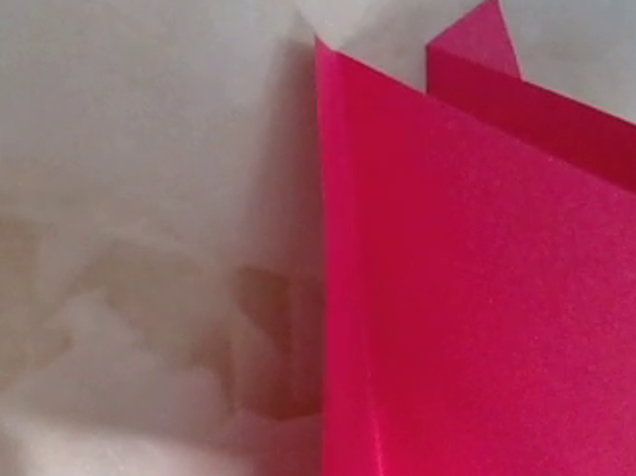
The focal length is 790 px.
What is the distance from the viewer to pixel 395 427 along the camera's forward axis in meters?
0.121

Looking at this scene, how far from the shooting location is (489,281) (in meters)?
0.115

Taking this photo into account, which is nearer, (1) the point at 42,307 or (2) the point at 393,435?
(1) the point at 42,307

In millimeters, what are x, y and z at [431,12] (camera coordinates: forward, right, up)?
(112, 14, 30)

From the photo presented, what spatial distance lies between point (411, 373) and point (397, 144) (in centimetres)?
3.4

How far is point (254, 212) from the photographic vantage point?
10.3cm

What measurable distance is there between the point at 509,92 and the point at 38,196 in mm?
68

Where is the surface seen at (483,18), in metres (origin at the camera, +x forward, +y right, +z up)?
(0.116, 0.022, 0.030)

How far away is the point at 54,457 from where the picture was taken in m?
0.094

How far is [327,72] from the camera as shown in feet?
0.342

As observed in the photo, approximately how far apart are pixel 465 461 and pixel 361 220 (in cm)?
4.1

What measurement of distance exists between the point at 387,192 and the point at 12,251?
0.170ft

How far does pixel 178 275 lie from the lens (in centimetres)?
9.8

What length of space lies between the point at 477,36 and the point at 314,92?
27 millimetres

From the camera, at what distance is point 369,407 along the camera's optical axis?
120 millimetres

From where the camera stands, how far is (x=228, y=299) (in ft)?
0.340

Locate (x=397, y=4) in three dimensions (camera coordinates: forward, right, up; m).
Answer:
(0.108, 0.010, 0.030)

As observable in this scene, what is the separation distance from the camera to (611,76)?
134 mm

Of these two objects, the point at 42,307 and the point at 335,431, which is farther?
the point at 335,431

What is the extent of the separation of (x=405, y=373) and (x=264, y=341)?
24 mm

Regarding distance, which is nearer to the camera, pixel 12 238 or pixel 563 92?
pixel 12 238
